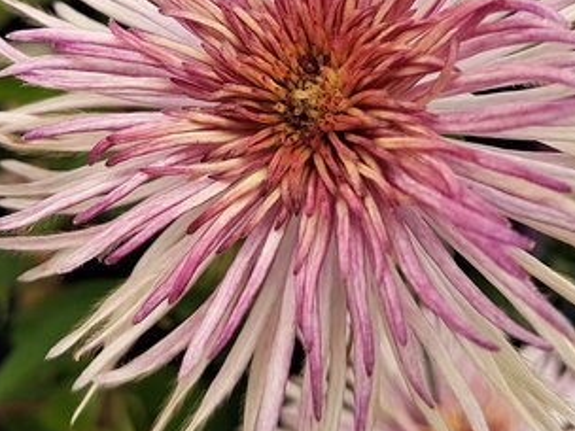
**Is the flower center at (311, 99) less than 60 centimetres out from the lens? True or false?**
True.

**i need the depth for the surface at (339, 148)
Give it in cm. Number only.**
30.2

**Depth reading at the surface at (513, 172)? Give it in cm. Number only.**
28.1

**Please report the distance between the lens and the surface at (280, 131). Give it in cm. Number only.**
30.7

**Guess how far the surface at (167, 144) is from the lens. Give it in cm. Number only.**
29.8

